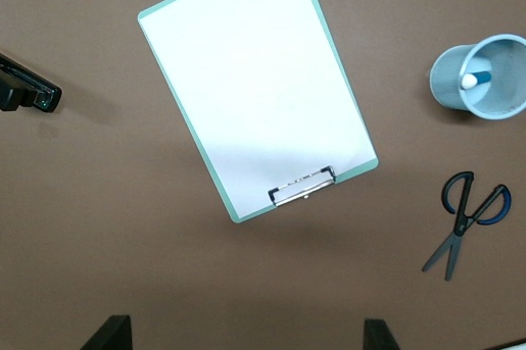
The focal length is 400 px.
Prompt: Could you estimate how far the clipboard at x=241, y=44 is from the fingertips of the gripper in millimetres? Tell me briefly.
Response: approx 428mm

